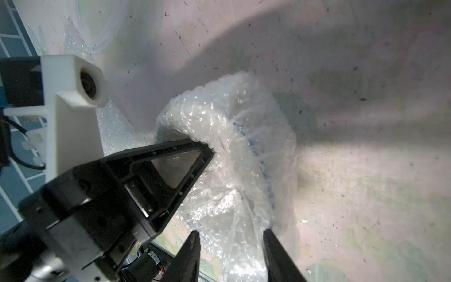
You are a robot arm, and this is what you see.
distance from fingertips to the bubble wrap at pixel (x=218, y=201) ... 45 millimetres
